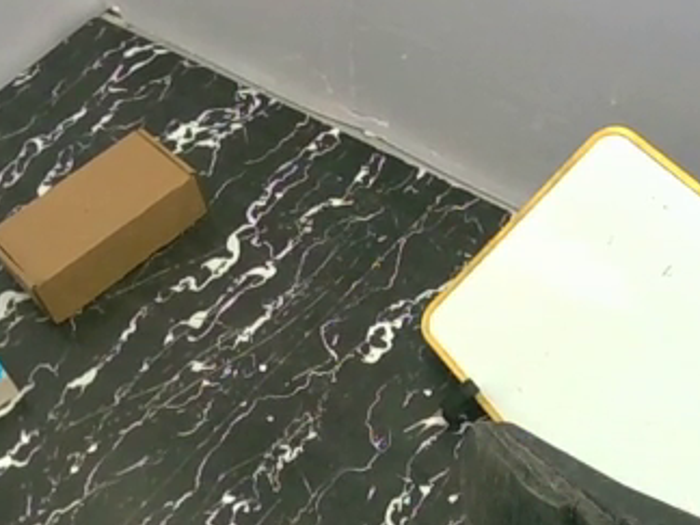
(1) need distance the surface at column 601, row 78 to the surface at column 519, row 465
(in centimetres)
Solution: Around 59.8 cm, point to point.
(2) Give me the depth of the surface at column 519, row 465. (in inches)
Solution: Somewhere near 4.7 in.
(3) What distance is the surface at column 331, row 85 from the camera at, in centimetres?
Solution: It's about 87.6 cm away.
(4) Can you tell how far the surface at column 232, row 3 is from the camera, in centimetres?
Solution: Roughly 89.1 cm.
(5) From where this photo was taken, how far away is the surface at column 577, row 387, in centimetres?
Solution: Looks like 60.0 cm.
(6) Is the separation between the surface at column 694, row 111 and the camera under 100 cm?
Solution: yes
